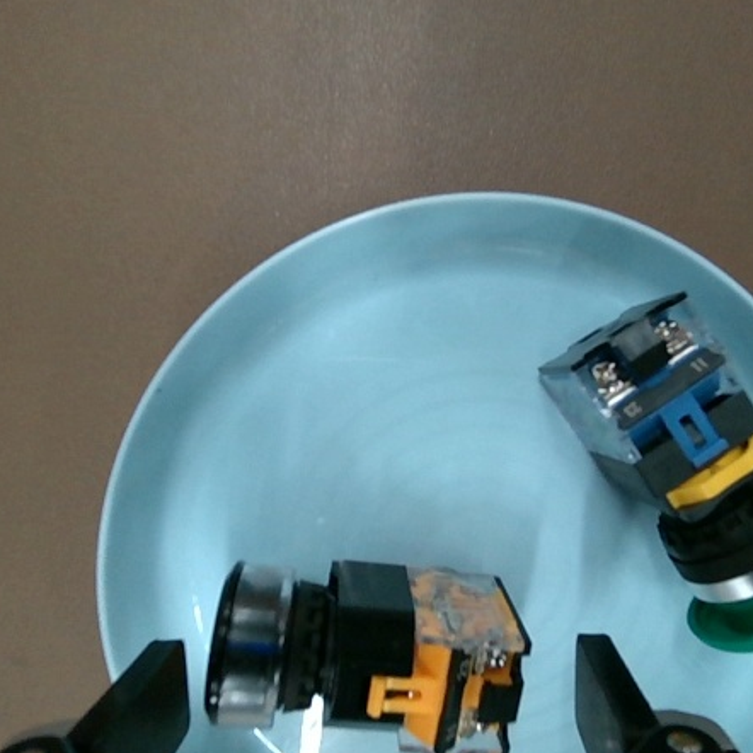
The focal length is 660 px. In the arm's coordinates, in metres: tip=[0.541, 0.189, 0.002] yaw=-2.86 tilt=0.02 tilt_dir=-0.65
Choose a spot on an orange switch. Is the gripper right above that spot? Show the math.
Orange switch: at (368, 658)
Going straight down, the gripper lands at: (384, 652)
Error right in the image ≈ -0.002 m
Error up in the image ≈ 0.012 m
Image right, in the arm's axes = (cos(yaw), sin(yaw)) = (cos(-2.86), sin(-2.86)) = (-0.961, -0.278)
Image up, in the arm's axes = (-sin(yaw), cos(yaw)) = (0.278, -0.961)
Move = error right · image right + error up · image up = -0.002 · (-0.961, -0.278) + 0.012 · (0.278, -0.961) = (0.005, -0.011) m
Target = tip + move = (0.541, 0.189) + (0.005, -0.011) = (0.546, 0.178) m
Length of the move = √(0.005² + (-0.011)²) = 0.012 m
Lined up (within 0.02 m)? 0.012 < 0.02, so yes
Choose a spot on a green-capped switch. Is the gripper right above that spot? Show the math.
Green-capped switch: at (694, 464)
Going straight down, the gripper lands at: (384, 652)
Error right in the image ≈ 0.066 m
Error up in the image ≈ 0.050 m
Image right, in the arm's axes = (cos(yaw), sin(yaw)) = (cos(-2.86), sin(-2.86)) = (-0.961, -0.278)
Image up, in the arm's axes = (-sin(yaw), cos(yaw)) = (0.278, -0.961)
Move = error right · image right + error up · image up = 0.066 · (-0.961, -0.278) + 0.050 · (0.278, -0.961) = (-0.050, -0.066) m
Target = tip + move = (0.541, 0.189) + (-0.050, -0.066) = (0.491, 0.123) m
Length of the move = √((-0.050)² + (-0.066)²) = 0.083 m
Lined up (within 0.02 m)? 0.083 ≥ 0.02, so no
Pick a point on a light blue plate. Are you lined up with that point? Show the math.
Light blue plate: at (385, 377)
Going straight down, the gripper lands at: (384, 652)
Error right in the image ≈ 0.001 m
Error up in the image ≈ 0.067 m
Image right, in the arm's axes = (cos(yaw), sin(yaw)) = (cos(-2.86), sin(-2.86)) = (-0.961, -0.278)
Image up, in the arm's axes = (-sin(yaw), cos(yaw)) = (0.278, -0.961)
Move = error right · image right + error up · image up = 0.001 · (-0.961, -0.278) + 0.067 · (0.278, -0.961) = (0.018, -0.065) m
Target = tip + move = (0.541, 0.189) + (0.018, -0.065) = (0.559, 0.124) m
Length of the move = √(0.018² + (-0.065)²) = 0.067 m
Lined up (within 0.02 m)? 0.067 ≥ 0.02, so no
